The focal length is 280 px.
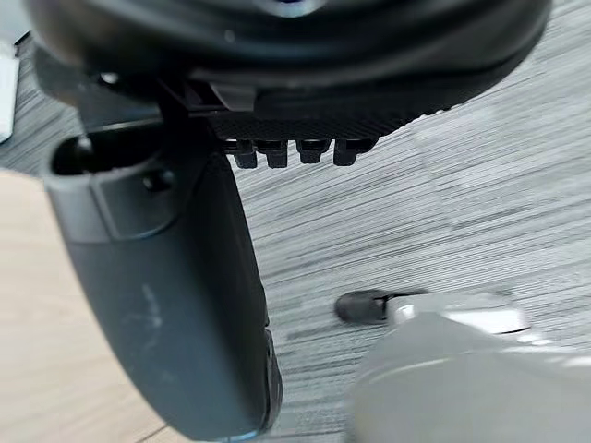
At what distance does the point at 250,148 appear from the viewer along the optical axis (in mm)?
109

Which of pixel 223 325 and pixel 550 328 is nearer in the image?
pixel 223 325

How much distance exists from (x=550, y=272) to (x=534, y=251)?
0.140 ft

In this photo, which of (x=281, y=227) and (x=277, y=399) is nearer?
(x=277, y=399)

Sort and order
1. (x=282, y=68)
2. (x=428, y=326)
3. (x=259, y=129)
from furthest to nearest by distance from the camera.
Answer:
(x=428, y=326), (x=259, y=129), (x=282, y=68)

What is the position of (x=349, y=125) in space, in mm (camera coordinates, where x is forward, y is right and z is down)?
(75, 13, -27)

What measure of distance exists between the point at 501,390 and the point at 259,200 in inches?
25.08

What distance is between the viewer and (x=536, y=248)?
0.492 metres

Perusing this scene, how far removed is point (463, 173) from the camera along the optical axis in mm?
549

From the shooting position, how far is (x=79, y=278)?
0.052 metres

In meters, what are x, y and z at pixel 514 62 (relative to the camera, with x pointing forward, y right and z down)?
(0.061, 0.048, -0.036)

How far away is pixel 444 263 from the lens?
53.7 cm

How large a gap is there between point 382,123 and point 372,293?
51.2 centimetres

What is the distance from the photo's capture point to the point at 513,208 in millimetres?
512

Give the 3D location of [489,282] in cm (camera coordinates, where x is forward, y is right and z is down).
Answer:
(50.8, 34.4, 10.6)

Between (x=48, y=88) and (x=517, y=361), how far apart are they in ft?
0.518

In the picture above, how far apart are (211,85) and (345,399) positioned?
0.635 m

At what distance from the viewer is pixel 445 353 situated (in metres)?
0.167

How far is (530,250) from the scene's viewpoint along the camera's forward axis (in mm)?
495

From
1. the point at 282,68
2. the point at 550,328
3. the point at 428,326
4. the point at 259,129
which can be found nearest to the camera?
the point at 282,68

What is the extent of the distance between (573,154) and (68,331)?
2.886 ft

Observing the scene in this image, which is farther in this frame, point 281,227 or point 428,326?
point 281,227

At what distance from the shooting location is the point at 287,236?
0.655 m
